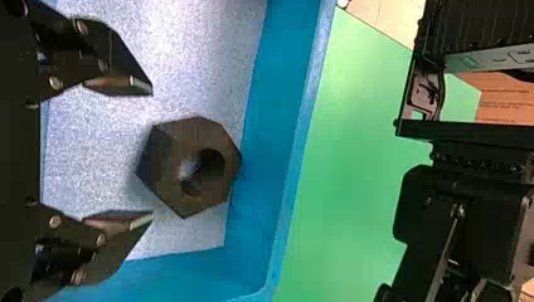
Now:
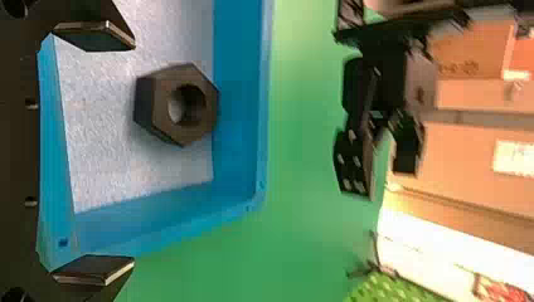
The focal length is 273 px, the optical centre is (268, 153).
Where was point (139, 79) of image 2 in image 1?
[153, 130]
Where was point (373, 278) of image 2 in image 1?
out of view
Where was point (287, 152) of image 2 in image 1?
[319, 220]
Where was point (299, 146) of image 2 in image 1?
[334, 214]
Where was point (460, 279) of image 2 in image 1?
out of view
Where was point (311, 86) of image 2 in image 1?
[359, 147]
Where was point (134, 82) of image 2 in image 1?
[146, 132]
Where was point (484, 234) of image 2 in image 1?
out of view
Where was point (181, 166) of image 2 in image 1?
[187, 230]
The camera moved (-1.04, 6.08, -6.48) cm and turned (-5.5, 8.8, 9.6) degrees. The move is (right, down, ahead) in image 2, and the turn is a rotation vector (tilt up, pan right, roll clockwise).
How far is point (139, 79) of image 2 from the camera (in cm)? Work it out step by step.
Match in image 1: (153, 130)
Lens distortion: small
With the camera's turn undone = (153, 130) rotated by (5.5, -8.8, -9.6) degrees = (94, 126)
Shift in y = 126 - 79 = 47 px
Pixels from centre = 126 - 153 = -27 px
Depth = (focal length × move down - pixels from centre × move ahead) / shift = (273 × 6.08 - (-27) × (-6.48)) / 47 = (1659.84 - 174.96) / 47 = 1484.88 / 47 = 31.6 cm
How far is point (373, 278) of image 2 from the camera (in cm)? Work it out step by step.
Match in image 1: out of view, so can't triangulate
Estimated depth ≈ 98.1 cm
